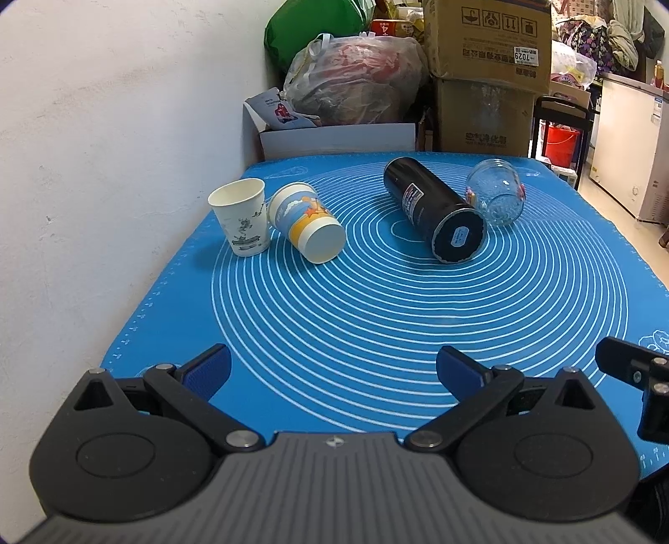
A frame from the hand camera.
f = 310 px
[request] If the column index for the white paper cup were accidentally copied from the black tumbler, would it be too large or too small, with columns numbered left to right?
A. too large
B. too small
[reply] A
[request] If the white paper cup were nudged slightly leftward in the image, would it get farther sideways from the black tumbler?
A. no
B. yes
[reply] B
